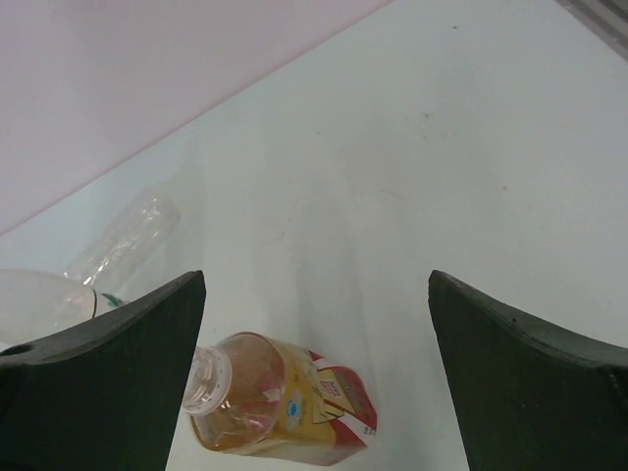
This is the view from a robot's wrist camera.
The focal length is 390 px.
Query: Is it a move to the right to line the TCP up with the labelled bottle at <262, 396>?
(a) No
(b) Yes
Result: a
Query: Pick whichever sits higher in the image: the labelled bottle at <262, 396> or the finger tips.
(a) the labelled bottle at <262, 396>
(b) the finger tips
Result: b
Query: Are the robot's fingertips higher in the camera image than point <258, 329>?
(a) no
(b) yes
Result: b
